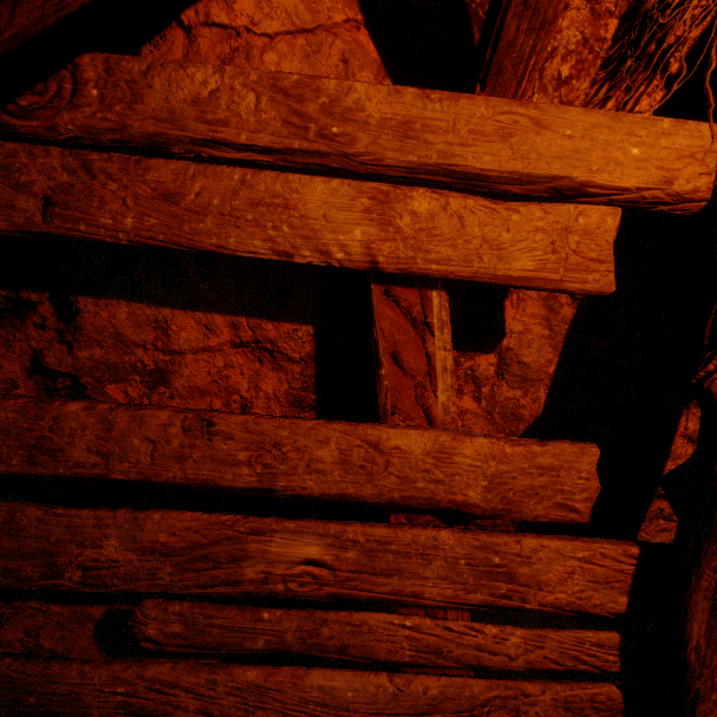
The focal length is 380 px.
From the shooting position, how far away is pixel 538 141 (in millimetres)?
1072

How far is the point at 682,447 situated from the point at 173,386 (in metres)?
2.09

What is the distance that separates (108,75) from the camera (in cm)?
103

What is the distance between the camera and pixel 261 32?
50.0 inches

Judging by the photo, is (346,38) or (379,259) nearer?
(379,259)

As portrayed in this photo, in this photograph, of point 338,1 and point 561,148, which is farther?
point 338,1

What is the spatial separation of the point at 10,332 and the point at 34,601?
40.5 inches

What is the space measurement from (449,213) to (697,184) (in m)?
0.74

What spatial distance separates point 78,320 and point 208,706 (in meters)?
1.37

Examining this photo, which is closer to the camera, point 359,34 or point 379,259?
point 379,259

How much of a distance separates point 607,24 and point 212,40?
135 cm

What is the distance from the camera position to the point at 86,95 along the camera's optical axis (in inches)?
40.6

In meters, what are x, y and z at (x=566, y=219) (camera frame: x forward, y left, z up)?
(1.09, -0.61, 0.41)

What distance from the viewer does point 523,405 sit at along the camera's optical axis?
66.0 inches

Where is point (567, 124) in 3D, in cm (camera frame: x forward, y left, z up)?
(107, -60, 67)

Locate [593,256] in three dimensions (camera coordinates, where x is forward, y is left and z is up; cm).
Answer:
(110, -69, 30)

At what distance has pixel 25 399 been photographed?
1096 mm

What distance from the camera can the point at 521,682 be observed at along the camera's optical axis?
1.23 meters

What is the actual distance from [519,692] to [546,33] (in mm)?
1978

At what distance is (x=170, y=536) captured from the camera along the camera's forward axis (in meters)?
1.14

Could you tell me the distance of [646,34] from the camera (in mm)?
1166
